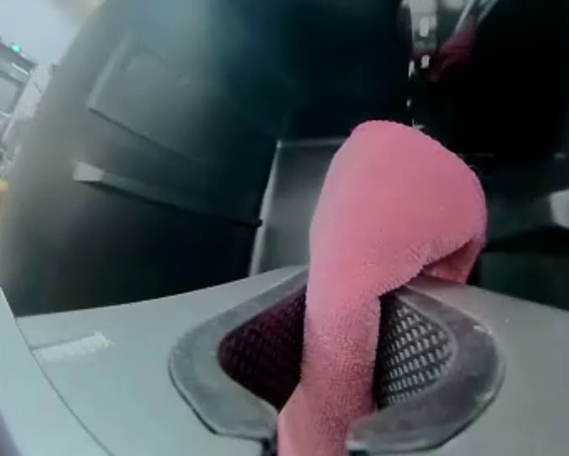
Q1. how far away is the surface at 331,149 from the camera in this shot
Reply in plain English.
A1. From the viewpoint of this photo, the surface at 331,149 is 36.0 cm away.

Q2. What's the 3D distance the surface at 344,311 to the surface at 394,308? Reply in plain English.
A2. The 3D distance between the surface at 344,311 and the surface at 394,308 comes to 1.8 cm.

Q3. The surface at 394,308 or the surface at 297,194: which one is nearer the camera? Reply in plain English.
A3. Looking at the surface at 394,308 and the surface at 297,194, the camera sits closer to the surface at 394,308.

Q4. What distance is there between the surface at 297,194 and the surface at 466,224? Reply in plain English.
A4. The Euclidean distance from the surface at 297,194 to the surface at 466,224 measures 30.9 cm.

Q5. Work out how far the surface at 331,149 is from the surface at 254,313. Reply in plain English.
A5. distance from the surface at 331,149 to the surface at 254,313 is roughly 32.6 cm

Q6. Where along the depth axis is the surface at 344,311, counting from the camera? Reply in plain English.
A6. From the viewpoint of this photo, the surface at 344,311 is 8.4 cm away.

